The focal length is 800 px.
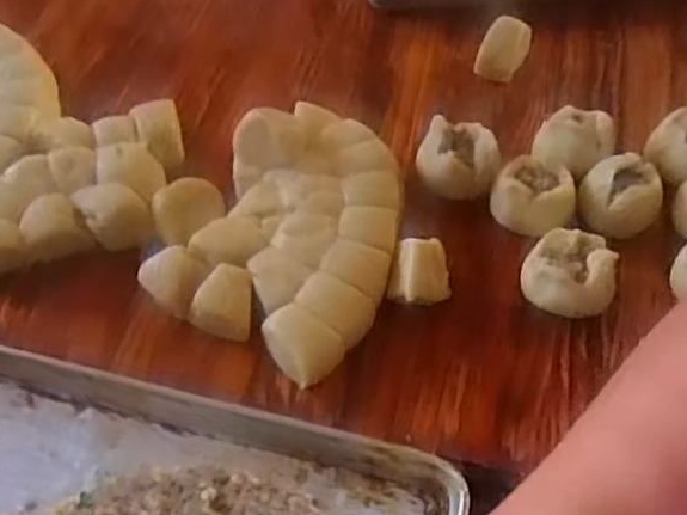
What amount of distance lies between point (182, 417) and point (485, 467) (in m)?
0.258

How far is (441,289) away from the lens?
711mm

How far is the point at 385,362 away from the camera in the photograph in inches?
27.62

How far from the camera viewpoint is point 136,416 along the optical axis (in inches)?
27.56

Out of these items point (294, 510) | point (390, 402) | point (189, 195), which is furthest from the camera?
point (189, 195)

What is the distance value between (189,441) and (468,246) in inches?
12.29

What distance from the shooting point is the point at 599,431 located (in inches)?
13.27

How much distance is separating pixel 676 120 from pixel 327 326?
1.327ft

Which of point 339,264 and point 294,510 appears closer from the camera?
point 294,510

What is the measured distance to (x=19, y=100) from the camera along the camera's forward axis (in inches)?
33.65

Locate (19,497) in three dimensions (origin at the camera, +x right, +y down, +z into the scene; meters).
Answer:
(-0.271, 0.202, 0.670)

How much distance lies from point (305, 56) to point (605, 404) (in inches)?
25.46

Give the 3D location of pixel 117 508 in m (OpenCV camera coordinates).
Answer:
(-0.171, 0.191, 0.604)

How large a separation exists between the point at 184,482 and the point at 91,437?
0.127m

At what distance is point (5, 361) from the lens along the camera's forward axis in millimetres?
707

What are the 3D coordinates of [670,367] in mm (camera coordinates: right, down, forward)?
(140, 47, 339)

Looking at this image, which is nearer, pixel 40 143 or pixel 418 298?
pixel 418 298

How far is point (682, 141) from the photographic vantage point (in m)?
0.774

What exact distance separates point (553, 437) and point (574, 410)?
0.033 metres

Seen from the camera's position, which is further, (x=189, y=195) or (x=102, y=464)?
(x=189, y=195)

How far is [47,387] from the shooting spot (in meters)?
0.714

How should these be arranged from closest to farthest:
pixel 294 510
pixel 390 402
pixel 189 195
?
pixel 294 510 < pixel 390 402 < pixel 189 195

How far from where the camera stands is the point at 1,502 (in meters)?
0.668
